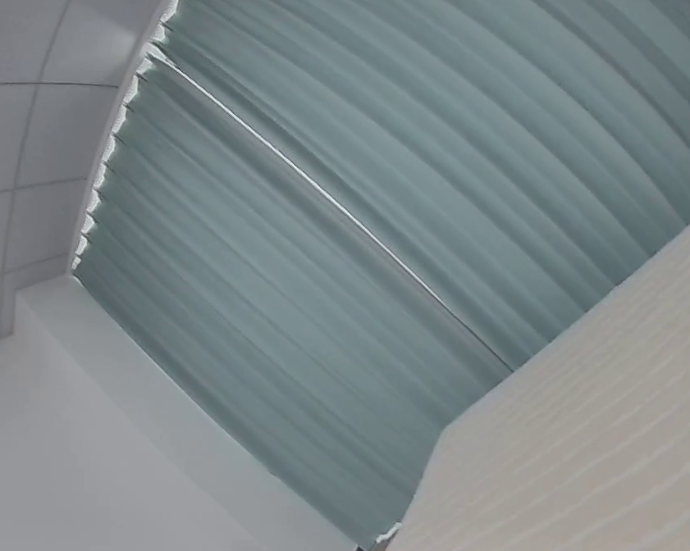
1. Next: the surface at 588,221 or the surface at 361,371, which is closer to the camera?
the surface at 588,221
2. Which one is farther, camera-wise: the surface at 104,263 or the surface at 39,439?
the surface at 104,263
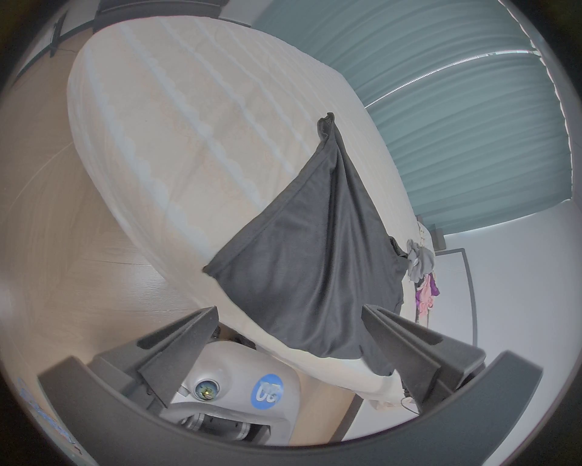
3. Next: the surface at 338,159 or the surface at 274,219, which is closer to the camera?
the surface at 274,219
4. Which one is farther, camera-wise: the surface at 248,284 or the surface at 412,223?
the surface at 412,223
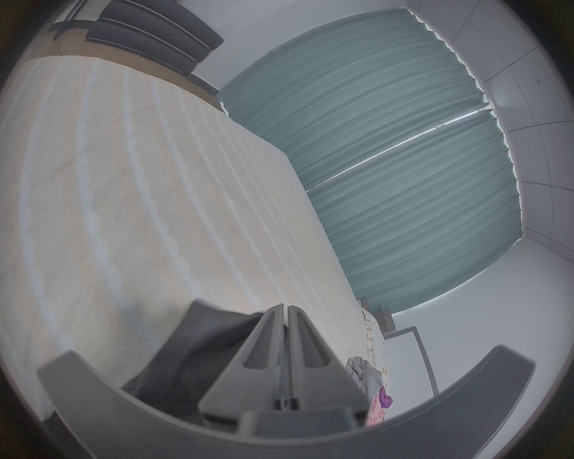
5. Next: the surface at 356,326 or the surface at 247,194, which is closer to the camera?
the surface at 247,194
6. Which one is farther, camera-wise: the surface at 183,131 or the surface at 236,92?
the surface at 236,92
